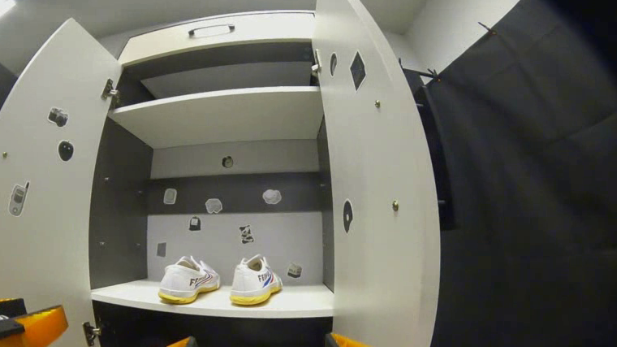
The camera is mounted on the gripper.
[request] Along the viewing direction, how far away is the point at (69, 118)? Tell me briefly.
[reply] 31.9 cm or so.
[request] How far do you reckon the point at (451, 223) is from the point at (214, 118)? Tell me briefly.
[reply] About 85.2 cm.
[request] At what distance from the camera does the point at (312, 240) appear? Tell me briefly.
[reply] Somewhere near 66.9 cm.
